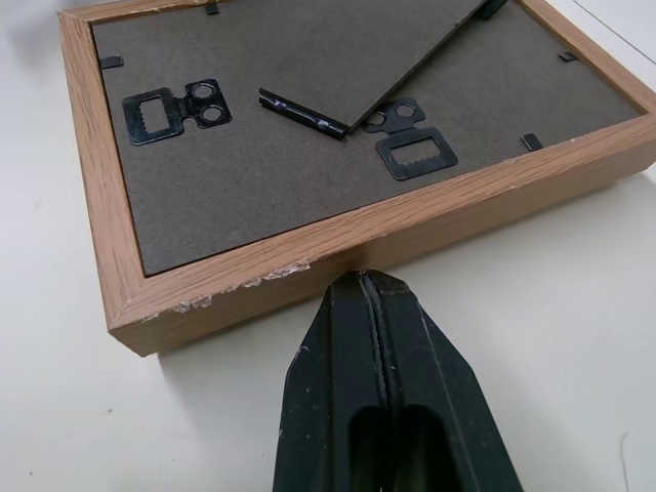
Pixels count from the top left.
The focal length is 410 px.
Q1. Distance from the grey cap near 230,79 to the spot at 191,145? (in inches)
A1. Can't see any grey cap

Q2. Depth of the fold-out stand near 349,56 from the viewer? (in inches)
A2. 5.1 inches

